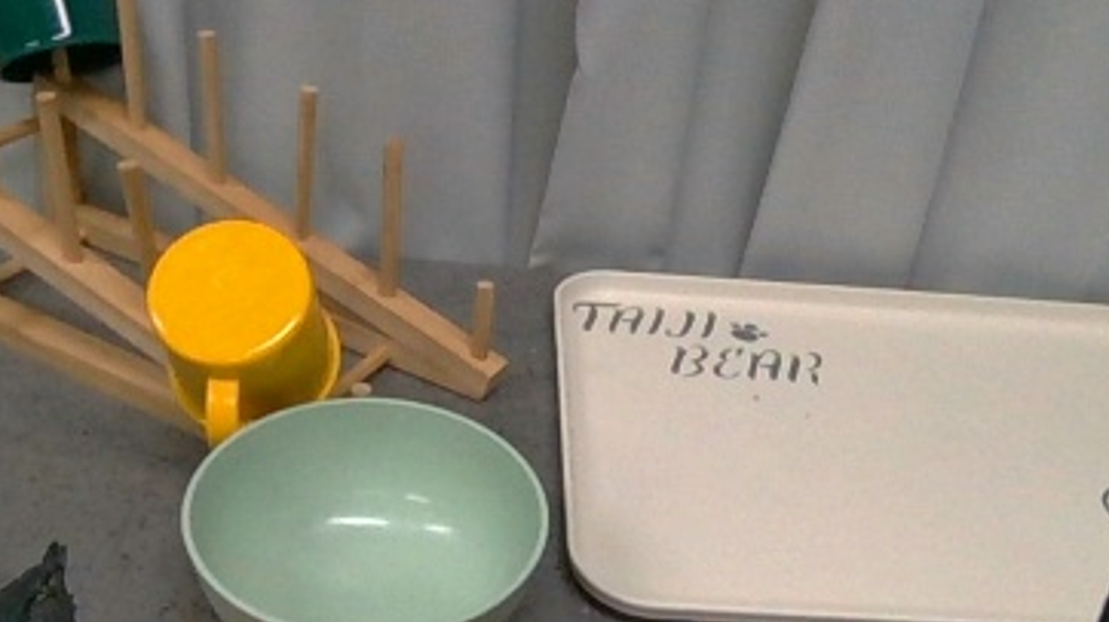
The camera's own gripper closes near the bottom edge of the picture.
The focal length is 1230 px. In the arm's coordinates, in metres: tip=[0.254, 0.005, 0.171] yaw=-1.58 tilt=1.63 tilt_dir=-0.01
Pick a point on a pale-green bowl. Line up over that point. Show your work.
Pale-green bowl: pixel (363, 537)
Spot straight below the gripper: below the picture
Error right in the picture ≈ -0.045 m
Error up in the picture ≈ 0.351 m
Picture right, in the arm's axes = (cos(yaw), sin(yaw)) = (cos(-1.58), sin(-1.58)) = (-0.009, -1.000)
Picture up, in the arm's axes = (-sin(yaw), cos(yaw)) = (1.000, -0.009)
Move = error right × picture right + error up × picture up = -0.045 × (-0.009, -1.000) + 0.351 × (1.000, -0.009) = (0.351, 0.042) m
Target = tip + move = (0.254, 0.005) + (0.351, 0.042) = (0.605, 0.047) m
Length of the move = √(0.351² + 0.042²) = 0.354 m
Already lined up (within 0.02 m)? 0.354 ≥ 0.02, so no
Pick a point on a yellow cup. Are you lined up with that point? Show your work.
Yellow cup: pixel (249, 338)
Spot straight below the gripper: below the picture
Error right in the picture ≈ -0.091 m
Error up in the picture ≈ 0.363 m
Picture right, in the arm's axes = (cos(yaw), sin(yaw)) = (cos(-1.58), sin(-1.58)) = (-0.009, -1.000)
Picture up, in the arm's axes = (-sin(yaw), cos(yaw)) = (1.000, -0.009)
Move = error right × picture right + error up × picture up = -0.091 × (-0.009, -1.000) + 0.363 × (1.000, -0.009) = (0.364, 0.088) m
Target = tip + move = (0.254, 0.005) + (0.364, 0.088) = (0.618, 0.093) m
Length of the move = √(0.364² + 0.088²) = 0.374 m
Lined up (within 0.02 m)? 0.374 ≥ 0.02, so no
